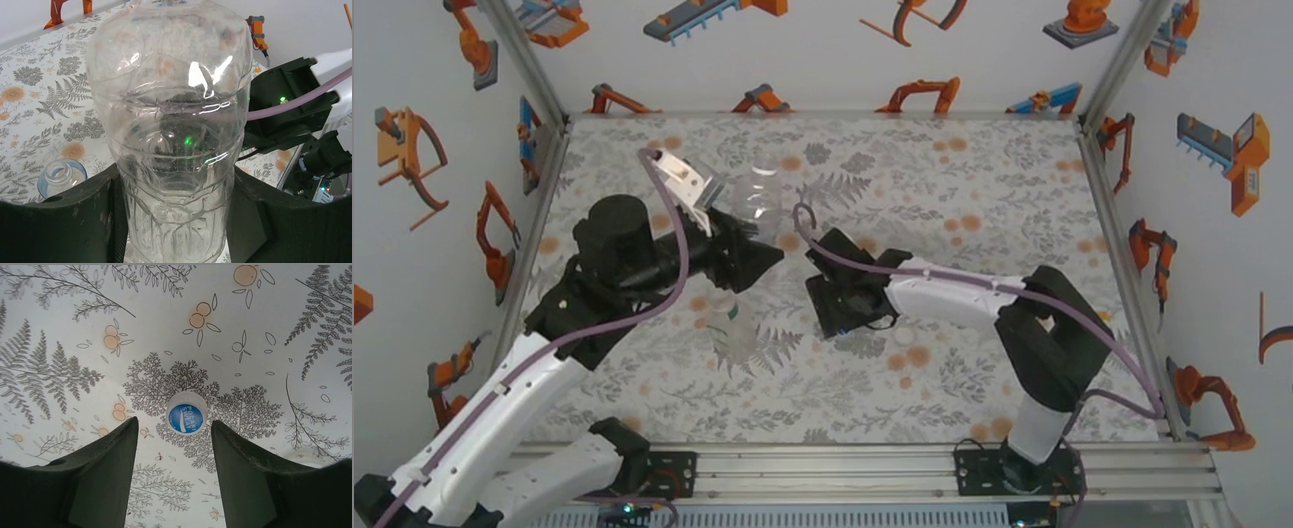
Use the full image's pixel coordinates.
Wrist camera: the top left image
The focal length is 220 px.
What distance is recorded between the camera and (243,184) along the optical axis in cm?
9.0

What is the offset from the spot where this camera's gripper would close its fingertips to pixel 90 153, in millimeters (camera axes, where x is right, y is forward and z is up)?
(-174, 294, -25)

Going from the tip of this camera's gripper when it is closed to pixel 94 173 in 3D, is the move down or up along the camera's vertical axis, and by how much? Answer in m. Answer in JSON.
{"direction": "down", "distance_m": 0.064}

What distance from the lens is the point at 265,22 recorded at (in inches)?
27.75

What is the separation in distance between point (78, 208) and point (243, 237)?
2.39 inches

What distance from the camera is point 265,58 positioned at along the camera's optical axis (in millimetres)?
775

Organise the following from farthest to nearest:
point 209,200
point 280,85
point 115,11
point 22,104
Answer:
point 115,11 > point 22,104 > point 280,85 > point 209,200

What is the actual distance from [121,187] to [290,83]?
0.199 metres

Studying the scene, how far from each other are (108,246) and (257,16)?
2.677ft

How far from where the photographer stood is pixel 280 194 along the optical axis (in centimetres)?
8.0

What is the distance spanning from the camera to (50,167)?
0.885 feet

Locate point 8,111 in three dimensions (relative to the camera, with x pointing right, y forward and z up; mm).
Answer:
(-347, 446, 44)

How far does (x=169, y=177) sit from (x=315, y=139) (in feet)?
2.115

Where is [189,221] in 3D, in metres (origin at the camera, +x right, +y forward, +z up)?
(0.006, 0.076, -0.032)

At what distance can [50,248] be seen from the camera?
0.055m

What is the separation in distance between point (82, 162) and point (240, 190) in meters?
0.407

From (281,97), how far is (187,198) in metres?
0.187

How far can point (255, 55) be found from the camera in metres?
0.792

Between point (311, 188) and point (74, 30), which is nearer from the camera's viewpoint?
point (311, 188)

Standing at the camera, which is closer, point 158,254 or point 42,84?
point 158,254

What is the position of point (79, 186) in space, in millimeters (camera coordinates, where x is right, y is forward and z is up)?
(-40, 91, -23)

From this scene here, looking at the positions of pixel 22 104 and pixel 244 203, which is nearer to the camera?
pixel 244 203

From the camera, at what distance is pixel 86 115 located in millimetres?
483

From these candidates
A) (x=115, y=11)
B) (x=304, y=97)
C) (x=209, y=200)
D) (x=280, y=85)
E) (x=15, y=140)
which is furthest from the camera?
(x=115, y=11)

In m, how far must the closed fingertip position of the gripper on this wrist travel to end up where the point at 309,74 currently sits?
0.172

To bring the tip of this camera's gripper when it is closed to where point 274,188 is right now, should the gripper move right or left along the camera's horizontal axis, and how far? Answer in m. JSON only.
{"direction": "right", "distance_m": 0.039}

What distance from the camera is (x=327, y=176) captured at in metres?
0.537
